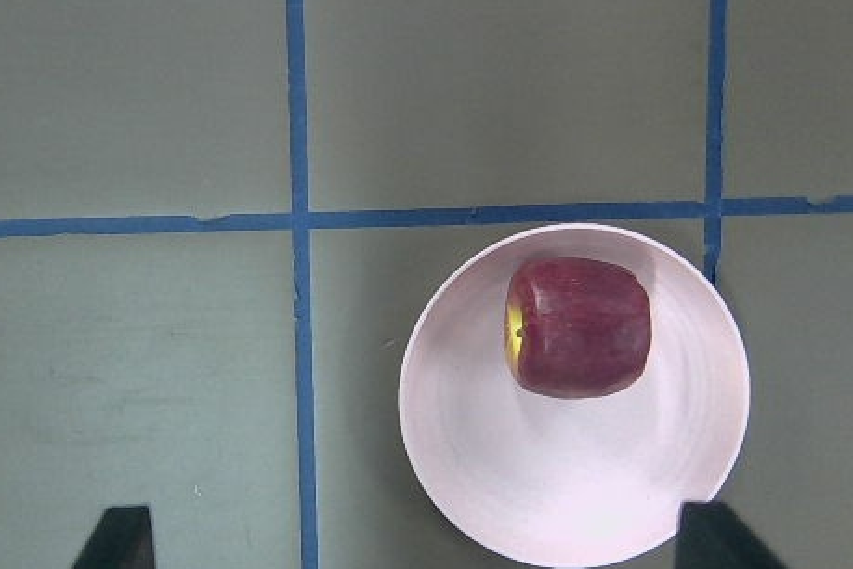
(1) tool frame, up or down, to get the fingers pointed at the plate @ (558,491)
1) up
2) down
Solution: 2) down
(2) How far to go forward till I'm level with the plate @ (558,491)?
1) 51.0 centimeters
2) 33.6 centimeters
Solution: 2) 33.6 centimeters
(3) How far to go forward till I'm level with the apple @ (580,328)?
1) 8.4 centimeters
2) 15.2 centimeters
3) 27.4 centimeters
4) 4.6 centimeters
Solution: 3) 27.4 centimeters
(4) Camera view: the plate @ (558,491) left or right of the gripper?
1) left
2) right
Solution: 2) right
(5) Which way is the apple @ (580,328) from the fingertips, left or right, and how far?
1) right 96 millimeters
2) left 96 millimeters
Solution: 1) right 96 millimeters
